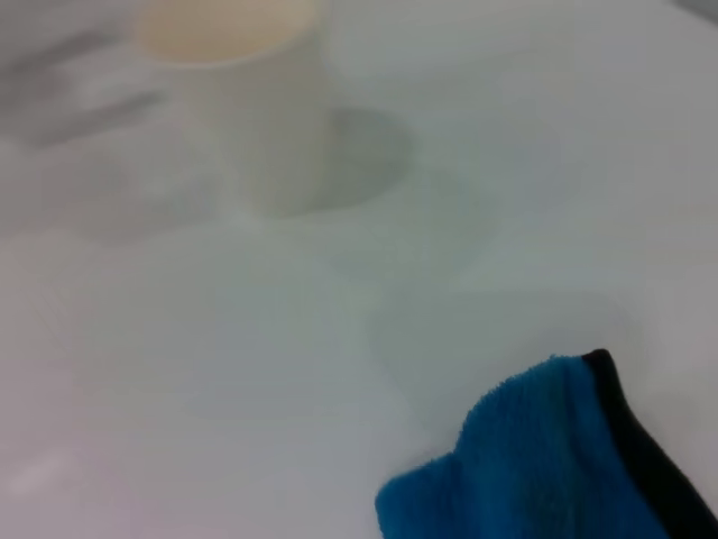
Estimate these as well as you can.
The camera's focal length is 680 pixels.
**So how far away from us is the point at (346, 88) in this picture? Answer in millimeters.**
363 millimeters

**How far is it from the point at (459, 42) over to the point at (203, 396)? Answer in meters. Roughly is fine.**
0.24 meters

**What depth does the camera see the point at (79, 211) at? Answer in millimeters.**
320 millimeters

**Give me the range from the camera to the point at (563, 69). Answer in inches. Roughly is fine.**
14 inches

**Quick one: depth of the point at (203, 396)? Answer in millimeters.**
255 millimeters

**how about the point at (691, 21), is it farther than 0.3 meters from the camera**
yes

